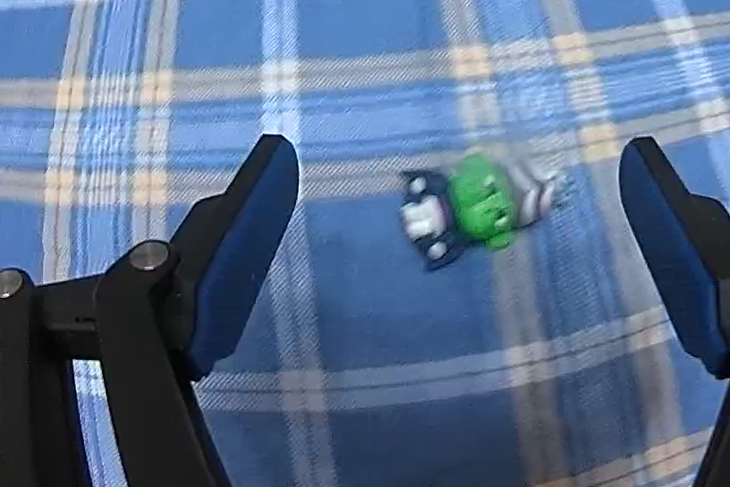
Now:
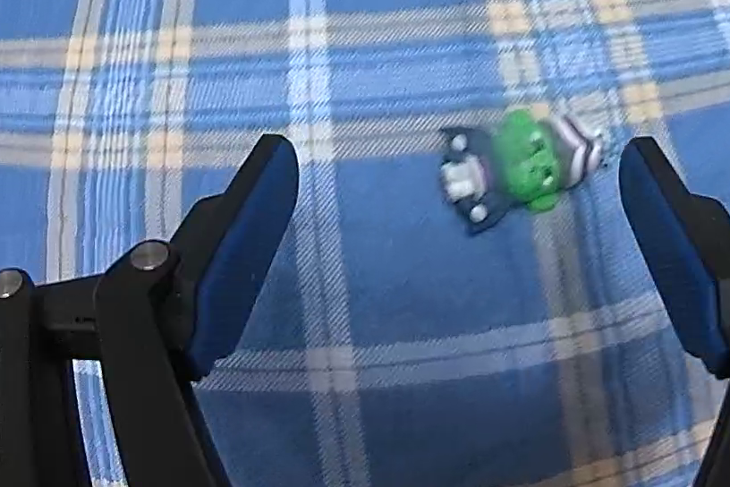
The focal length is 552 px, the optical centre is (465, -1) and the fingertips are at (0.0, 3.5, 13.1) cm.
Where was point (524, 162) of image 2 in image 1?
[479, 204]
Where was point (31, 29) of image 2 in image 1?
[23, 70]
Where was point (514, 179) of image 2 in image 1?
[469, 220]
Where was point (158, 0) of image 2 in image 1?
[141, 44]
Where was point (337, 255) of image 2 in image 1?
[307, 287]
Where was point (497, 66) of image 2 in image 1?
[458, 109]
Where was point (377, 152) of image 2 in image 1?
[343, 192]
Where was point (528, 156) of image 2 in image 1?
[482, 198]
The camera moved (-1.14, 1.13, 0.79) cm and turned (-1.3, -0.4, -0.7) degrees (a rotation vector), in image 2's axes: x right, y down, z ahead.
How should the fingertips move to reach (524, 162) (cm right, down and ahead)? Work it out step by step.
Same point in image 1: (479, 204)
Lens distortion: small
Corrected for the turn = (479, 204) rotated by (1.3, 0.4, 0.7) degrees = (480, 190)
Disparity in x = 480 - 524 = -44 px
Pixels from centre = 480 - 465 = 15 px
Depth = (focal length * move right - pixels from centre * move ahead) / disparity = (552 * (-1.14) - 15 * 0.79) / (-44) = (-629.28 - 11.85) / (-44) = -641.13 / (-44) = 14.6 cm
Right of the camera ~ 1.6 cm
Down from the camera ~ 4.5 cm
Offset = (right, down, depth) - fingertips = (1.6, 4.5, 14.6) - (0.0, 3.5, 13.1) = (1.6, 1.0, 1.5) cm
Between the fingers? maybe
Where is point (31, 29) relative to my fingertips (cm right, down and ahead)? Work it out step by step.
Same point in image 1: (23, 70)
Lens distortion: too large to triangulate
Depth ~ 16.2 cm
Right of the camera ~ -16.5 cm
Down from the camera ~ 1.2 cm
Offset = (right, down, depth) - fingertips = (-16.5, 1.2, 16.2) - (0.0, 3.5, 13.1) = (-16.5, -2.3, 3.1) cm
Between the fingers? no
